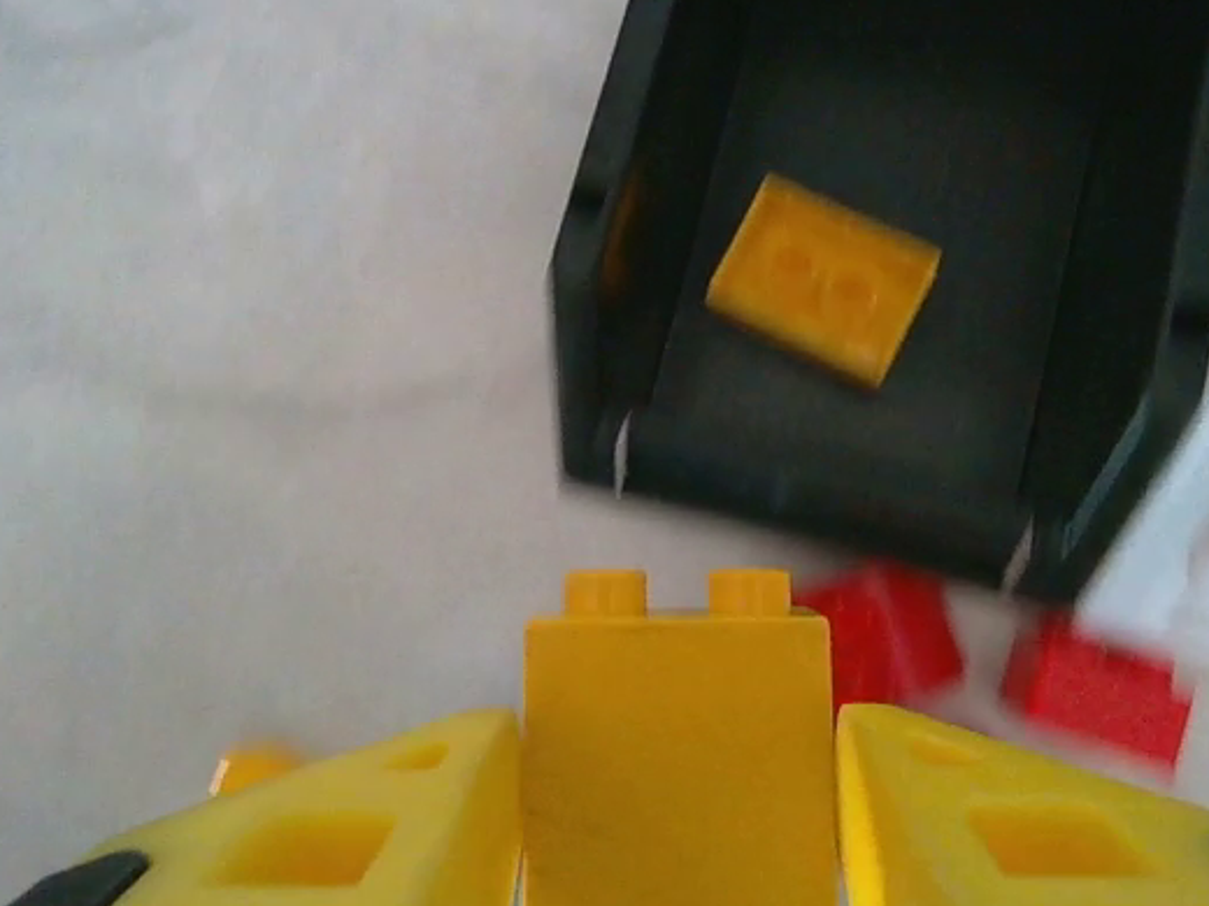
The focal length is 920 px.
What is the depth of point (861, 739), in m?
0.083
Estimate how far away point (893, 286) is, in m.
0.219
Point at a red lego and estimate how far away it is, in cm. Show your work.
Location: (1072, 684)
Opposite edges: (1084, 734), (1113, 648)
Span in pixels = √((1113 − 1084)² + (734 − 648)²) = 91 px
Physical span ≈ 2.0 cm
Distance = focal length × physical span ÷ span in pixels = 920 × 2.0 ÷ 91 = 20.2 cm
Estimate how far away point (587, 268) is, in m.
0.176
